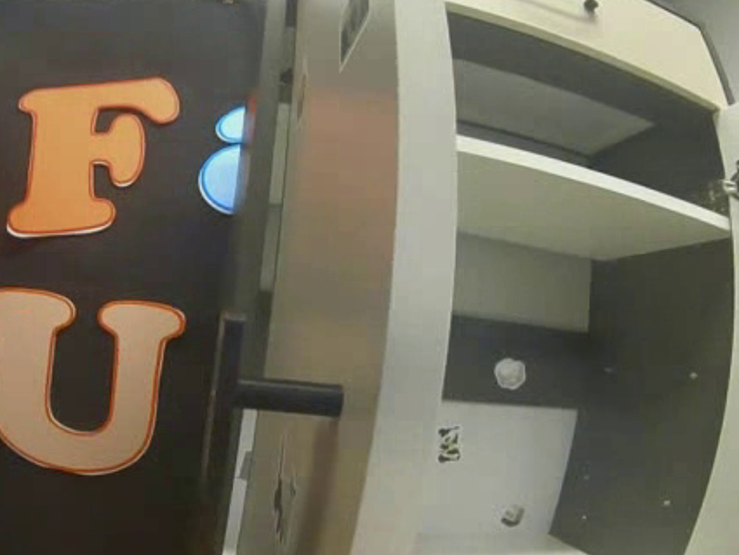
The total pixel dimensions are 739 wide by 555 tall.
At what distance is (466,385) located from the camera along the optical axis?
712 millimetres

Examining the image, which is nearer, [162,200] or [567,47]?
[567,47]

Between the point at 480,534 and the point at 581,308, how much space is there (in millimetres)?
384

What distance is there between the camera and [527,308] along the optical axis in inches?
29.57

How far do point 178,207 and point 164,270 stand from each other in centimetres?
11.9

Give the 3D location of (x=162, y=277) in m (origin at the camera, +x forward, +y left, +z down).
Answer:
(0.819, 0.319, -0.003)

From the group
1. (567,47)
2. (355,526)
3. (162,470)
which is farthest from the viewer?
(162,470)

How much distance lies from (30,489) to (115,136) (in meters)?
0.692

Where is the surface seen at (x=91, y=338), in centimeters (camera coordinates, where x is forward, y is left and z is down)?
(77.2, 42.5, 10.4)

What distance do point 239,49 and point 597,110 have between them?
63.2cm

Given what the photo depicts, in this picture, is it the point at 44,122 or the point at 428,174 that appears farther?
the point at 44,122

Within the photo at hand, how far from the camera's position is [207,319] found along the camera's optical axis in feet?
2.725

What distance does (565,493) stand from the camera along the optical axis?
2.392ft

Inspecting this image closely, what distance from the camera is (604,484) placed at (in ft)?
2.161

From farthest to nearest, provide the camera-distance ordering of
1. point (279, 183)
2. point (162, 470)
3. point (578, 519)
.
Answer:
point (162, 470) > point (578, 519) > point (279, 183)

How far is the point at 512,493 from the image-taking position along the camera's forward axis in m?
0.720

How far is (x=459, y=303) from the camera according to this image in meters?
0.720

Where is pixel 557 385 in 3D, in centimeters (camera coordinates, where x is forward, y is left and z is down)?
(75.4, -27.6, 16.2)

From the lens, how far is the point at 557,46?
511 millimetres

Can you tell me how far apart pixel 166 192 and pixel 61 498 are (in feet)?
1.967

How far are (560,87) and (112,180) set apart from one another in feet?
2.250

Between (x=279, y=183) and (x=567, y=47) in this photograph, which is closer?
(x=279, y=183)

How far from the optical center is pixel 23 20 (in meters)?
0.823
